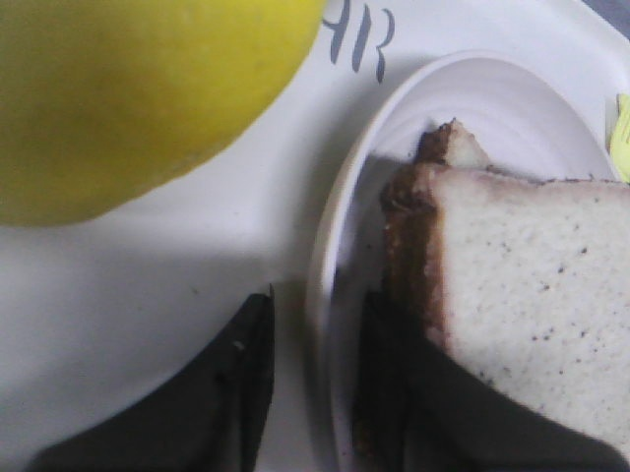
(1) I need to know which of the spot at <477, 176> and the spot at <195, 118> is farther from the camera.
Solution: The spot at <477, 176>.
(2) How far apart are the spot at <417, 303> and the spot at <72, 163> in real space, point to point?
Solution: 0.090 m.
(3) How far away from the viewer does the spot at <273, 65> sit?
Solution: 0.077 m.
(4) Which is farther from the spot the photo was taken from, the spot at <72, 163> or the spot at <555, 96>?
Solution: The spot at <555, 96>.
